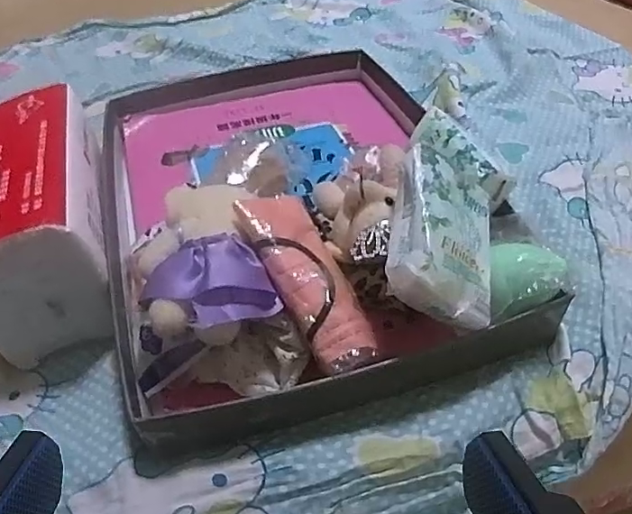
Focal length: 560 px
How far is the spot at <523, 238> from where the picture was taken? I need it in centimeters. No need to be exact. About 28 cm
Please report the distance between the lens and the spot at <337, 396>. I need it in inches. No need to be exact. About 10 in
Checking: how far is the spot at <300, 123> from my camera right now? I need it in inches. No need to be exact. About 17 in
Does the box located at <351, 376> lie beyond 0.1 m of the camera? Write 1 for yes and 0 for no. 1
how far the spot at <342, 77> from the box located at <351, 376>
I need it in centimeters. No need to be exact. About 32 cm
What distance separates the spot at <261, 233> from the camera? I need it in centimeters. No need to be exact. About 26 cm
